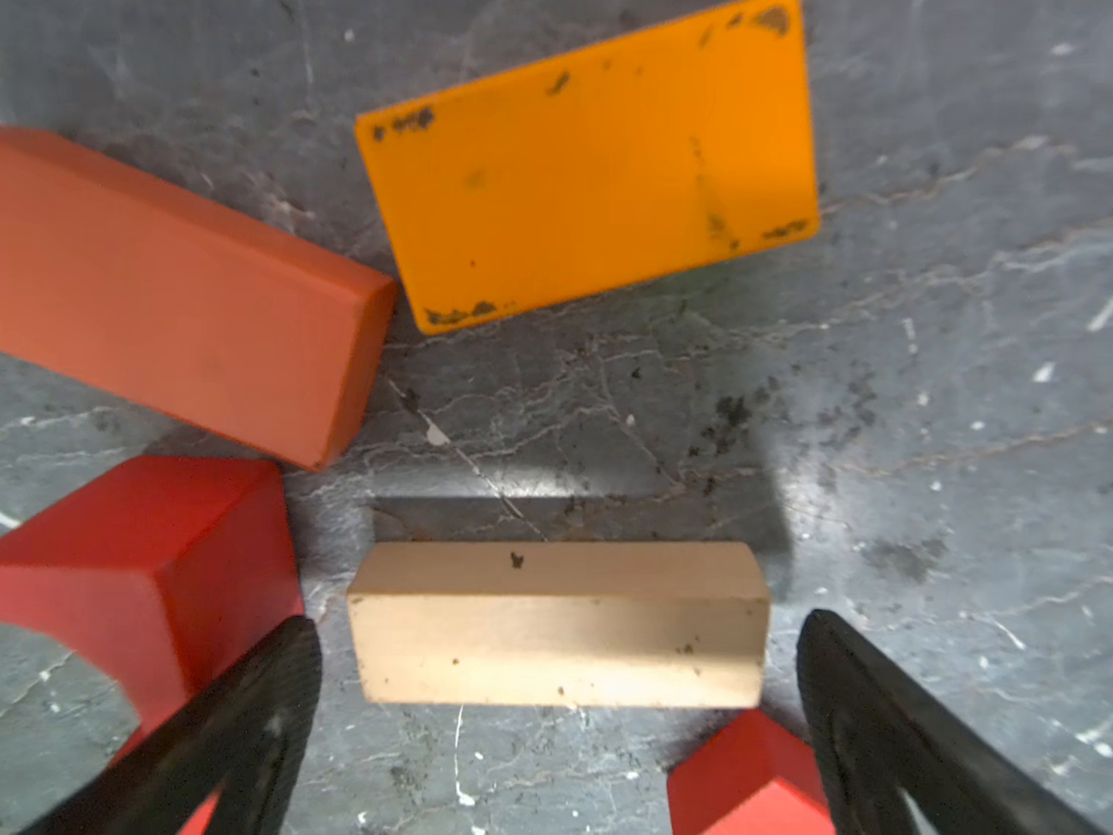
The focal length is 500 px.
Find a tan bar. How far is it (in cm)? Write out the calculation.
Pixel: (558, 637)
Edges: (350, 624), (769, 625)
Size in the image = √((769 − 350)² + (625 − 624)²) = 419 px
Physical size ≈ 7.5 cm
Distance from the camera = focal length × physical size / size in the image = 500 × 7.5 / 419 = 8.9 cm
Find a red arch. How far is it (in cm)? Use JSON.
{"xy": [145, 558], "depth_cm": 7.3}
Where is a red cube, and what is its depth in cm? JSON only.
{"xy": [745, 781], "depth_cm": 10.4}
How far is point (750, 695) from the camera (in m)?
0.093
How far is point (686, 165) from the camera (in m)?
0.065
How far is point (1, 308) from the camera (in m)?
0.075
